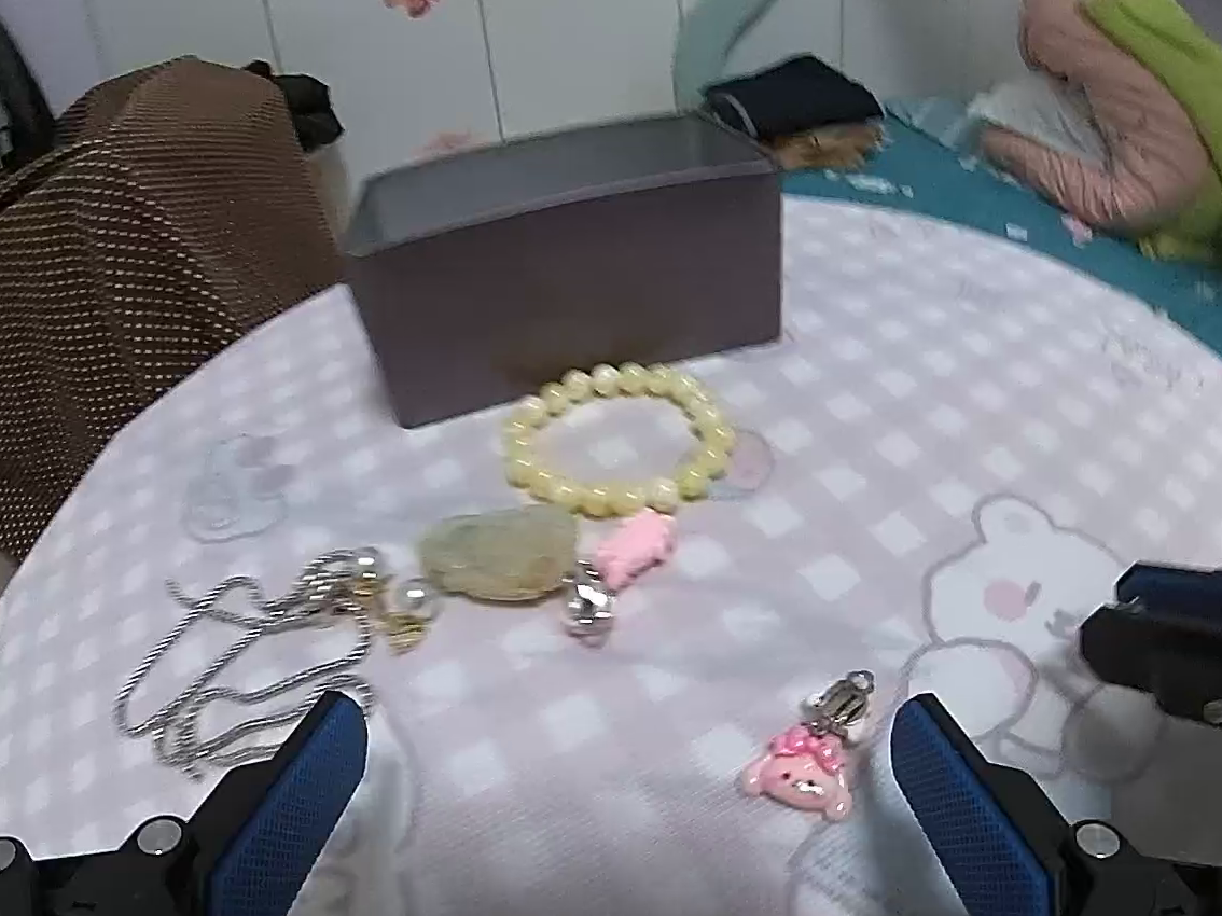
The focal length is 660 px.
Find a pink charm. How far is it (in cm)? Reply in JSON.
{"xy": [642, 541], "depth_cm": 17.0}
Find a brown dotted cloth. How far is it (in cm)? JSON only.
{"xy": [164, 210], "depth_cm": 43.8}
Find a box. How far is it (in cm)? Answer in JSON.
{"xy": [499, 268], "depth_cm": 18.9}
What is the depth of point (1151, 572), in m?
0.12
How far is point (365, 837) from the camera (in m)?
0.13
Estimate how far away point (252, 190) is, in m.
0.62
